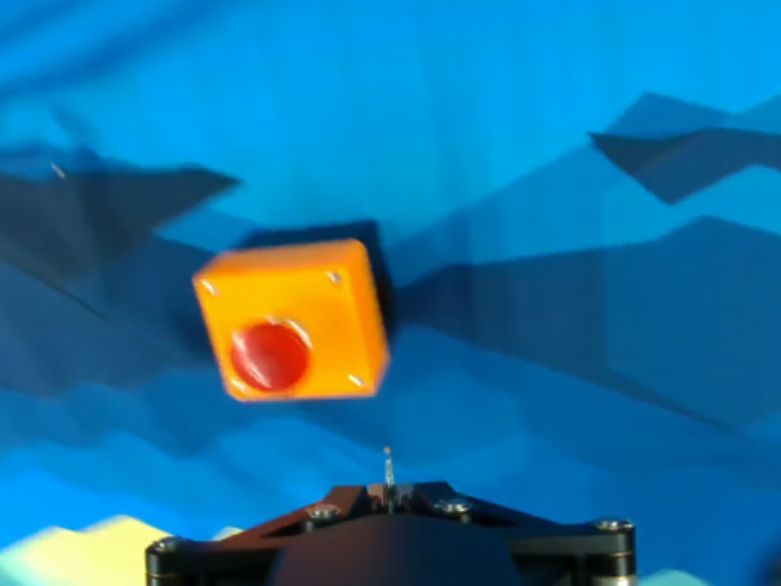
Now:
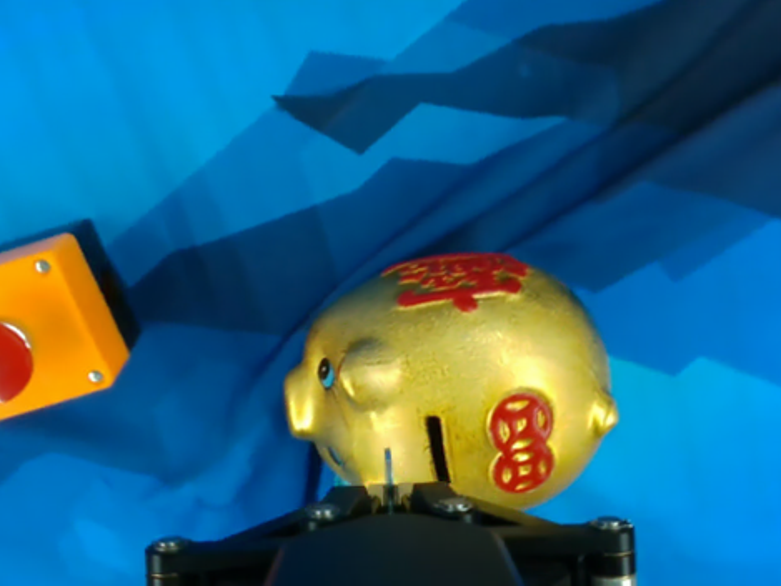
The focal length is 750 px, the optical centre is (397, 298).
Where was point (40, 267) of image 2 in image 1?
[333, 277]
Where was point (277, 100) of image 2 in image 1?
[593, 137]
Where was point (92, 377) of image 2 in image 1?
[356, 381]
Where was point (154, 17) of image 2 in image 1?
[486, 34]
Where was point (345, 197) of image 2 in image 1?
[640, 246]
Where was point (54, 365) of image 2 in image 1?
[326, 368]
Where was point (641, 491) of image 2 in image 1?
out of view
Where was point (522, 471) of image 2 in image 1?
out of view
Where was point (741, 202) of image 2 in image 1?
out of view
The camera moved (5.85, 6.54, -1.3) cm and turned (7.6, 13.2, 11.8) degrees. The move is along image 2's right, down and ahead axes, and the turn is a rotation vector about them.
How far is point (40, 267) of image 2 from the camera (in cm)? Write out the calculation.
Match in image 1: (333, 277)
Lens distortion: small
With the camera's turn undone = (333, 277) rotated by (-7.6, -13.2, -11.8) degrees = (160, 411)
Disparity in y = 411 - 267 = 144 px
Pixels from centre = 411 - 298 = 113 px
Depth = (focal length · move down - pixels from centre · move ahead) / disparity = (750 · 6.54 - 113 · (-1.3)) / 144 = (4905 - (-146.9)) / 144 = 5051.9 / 144 = 35.1 cm
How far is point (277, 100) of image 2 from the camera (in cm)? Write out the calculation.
Match in image 1: (593, 137)
Lens distortion: small
With the camera's turn undone = (593, 137) rotated by (-7.6, -13.2, -11.8) degrees = (390, 224)
Disparity in y = 224 - 100 = 124 px
Pixels from centre = 224 - 298 = -74 px
Depth = (focal length · move down - pixels from centre · move ahead) / disparity = (750 · 6.54 - (-74) · (-1.3)) / 124 = (4905 - 96.2) / 124 = 4808.8 / 124 = 38.8 cm
